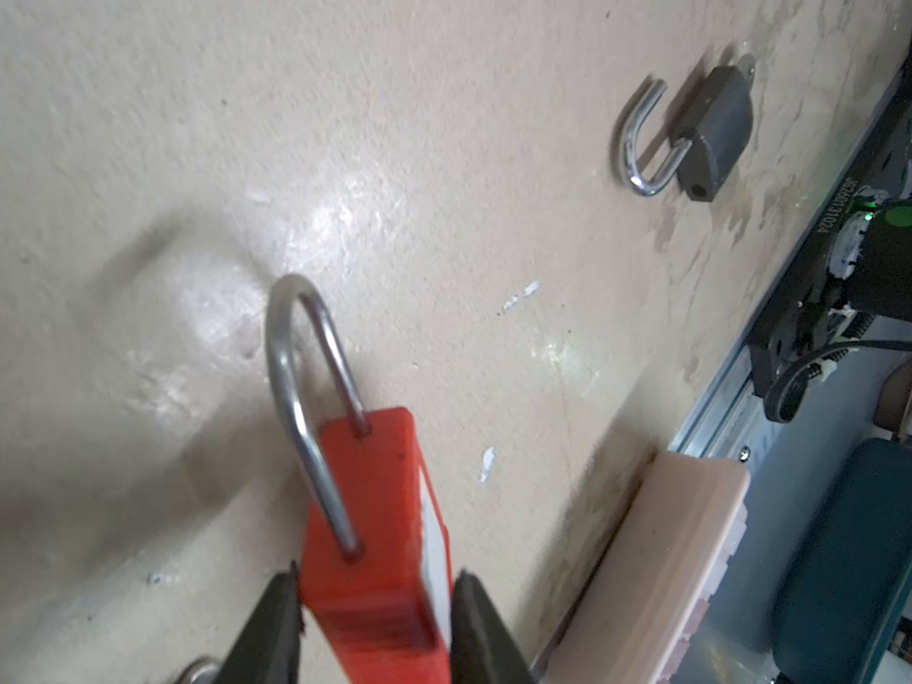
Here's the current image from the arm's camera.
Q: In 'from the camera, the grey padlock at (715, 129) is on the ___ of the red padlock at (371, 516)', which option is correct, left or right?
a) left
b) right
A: b) right
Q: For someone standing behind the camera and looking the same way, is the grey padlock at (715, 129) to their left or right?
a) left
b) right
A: b) right
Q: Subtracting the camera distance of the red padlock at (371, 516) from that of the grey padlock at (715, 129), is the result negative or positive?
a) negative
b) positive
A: b) positive
